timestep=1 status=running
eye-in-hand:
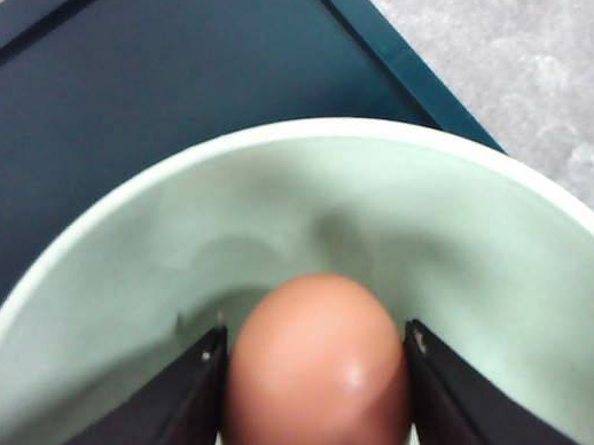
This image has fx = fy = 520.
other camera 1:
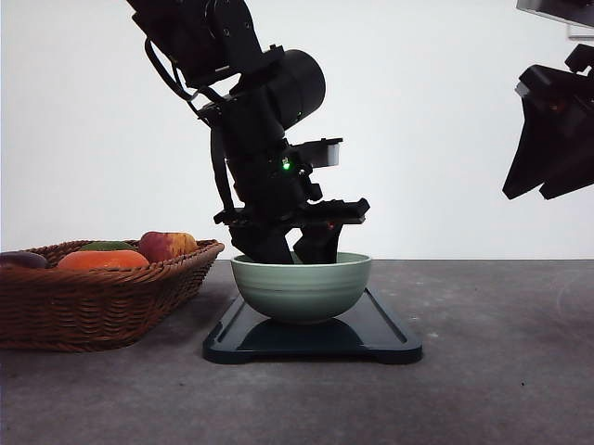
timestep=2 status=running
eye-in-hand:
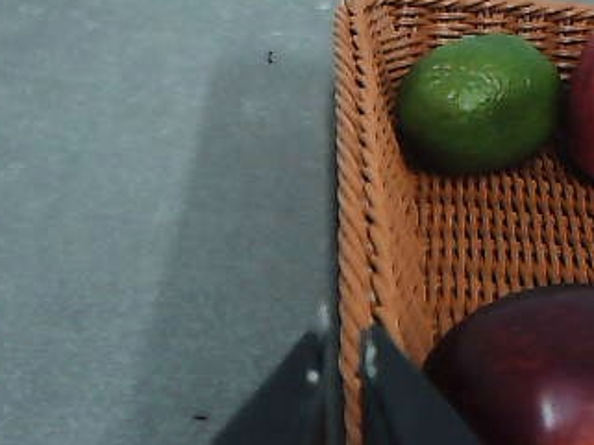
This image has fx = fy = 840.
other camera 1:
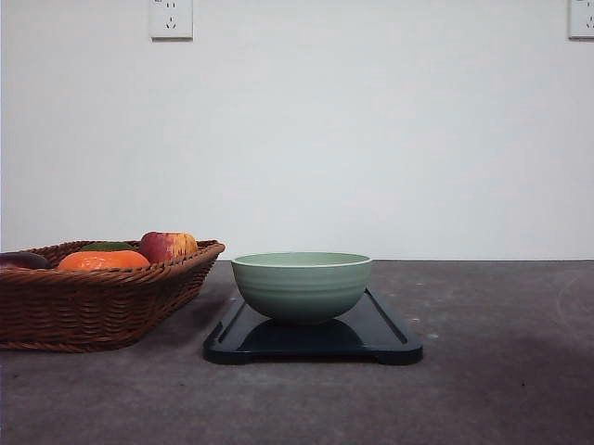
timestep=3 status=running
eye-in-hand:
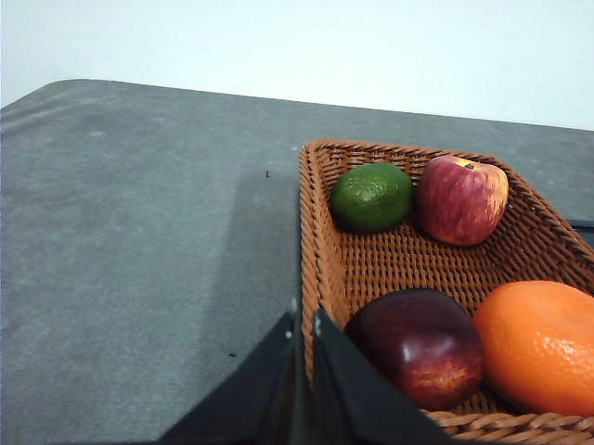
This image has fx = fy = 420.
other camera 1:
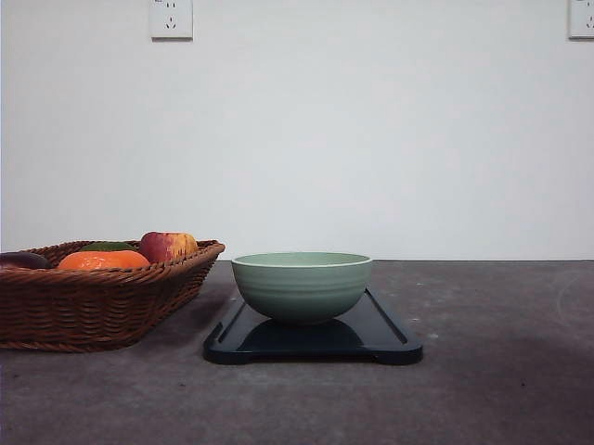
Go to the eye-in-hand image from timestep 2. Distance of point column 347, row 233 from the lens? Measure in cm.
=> around 24.1 cm
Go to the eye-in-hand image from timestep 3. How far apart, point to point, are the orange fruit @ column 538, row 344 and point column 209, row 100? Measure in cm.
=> around 59.9 cm
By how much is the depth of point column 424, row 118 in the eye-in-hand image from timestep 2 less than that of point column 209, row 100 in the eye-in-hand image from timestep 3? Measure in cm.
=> 34.3 cm
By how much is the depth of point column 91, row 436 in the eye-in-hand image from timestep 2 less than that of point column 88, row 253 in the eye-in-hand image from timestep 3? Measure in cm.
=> 6.5 cm
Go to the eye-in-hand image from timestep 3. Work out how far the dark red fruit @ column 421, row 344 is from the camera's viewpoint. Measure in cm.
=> around 19.3 cm
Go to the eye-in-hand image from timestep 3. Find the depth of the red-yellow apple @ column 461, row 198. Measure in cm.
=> around 32.8 cm
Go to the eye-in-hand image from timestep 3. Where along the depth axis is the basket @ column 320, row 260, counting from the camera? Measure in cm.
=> around 24.0 cm
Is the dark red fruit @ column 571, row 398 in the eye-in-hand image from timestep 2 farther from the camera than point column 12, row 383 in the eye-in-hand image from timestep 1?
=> yes
